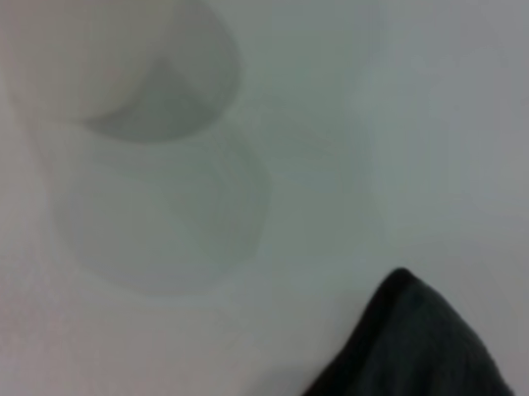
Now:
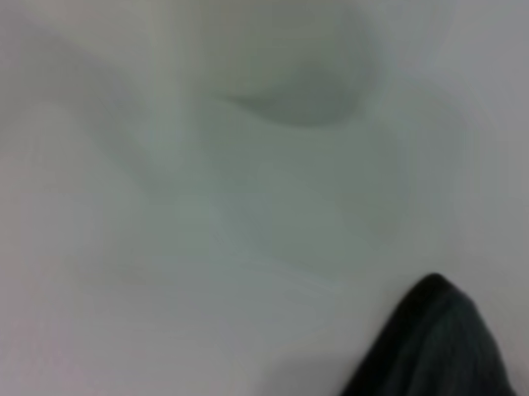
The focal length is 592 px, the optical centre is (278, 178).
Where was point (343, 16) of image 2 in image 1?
[210, 26]
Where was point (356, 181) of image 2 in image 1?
[234, 193]
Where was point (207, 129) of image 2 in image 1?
[68, 156]
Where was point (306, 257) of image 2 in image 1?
[183, 277]
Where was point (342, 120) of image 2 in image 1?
[215, 131]
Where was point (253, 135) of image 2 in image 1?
[119, 157]
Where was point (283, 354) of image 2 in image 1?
[162, 382]
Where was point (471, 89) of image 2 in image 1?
[348, 88]
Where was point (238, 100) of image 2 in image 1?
[100, 122]
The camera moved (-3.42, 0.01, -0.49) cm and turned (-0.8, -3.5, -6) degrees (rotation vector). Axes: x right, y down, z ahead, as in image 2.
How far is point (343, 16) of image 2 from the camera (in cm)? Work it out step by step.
Same point in image 1: (210, 26)
Lens distortion: small
With the camera's turn undone = (210, 26) rotated by (0.8, 3.5, 6) degrees = (263, 13)
Disparity in x = 263 − 343 = -80 px
Pixels from centre = 263 − 278 = -15 px
Depth = (focal length × move right − pixels from centre × move ahead) ÷ disparity = (592 × (-3.42) − (-15) × (-0.49)) ÷ (-80) = (-2024.64 − 7.35) ÷ (-80) = -2031.99 ÷ (-80) = 25.4 cm
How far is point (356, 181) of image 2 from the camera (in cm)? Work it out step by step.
Same point in image 1: (234, 193)
Lens distortion: small
With the camera's turn undone = (234, 193) rotated by (0.8, 3.5, 6) degrees = (269, 182)
Disparity in x = 269 − 356 = -87 px
Pixels from centre = 269 − 278 = -9 px
Depth = (focal length × move right − pixels from centre × move ahead) ÷ disparity = (592 × (-3.42) − (-9) × (-0.49)) ÷ (-87) = (-2024.64 − 4.41) ÷ (-87) = -2029.05 ÷ (-87) = 23.3 cm
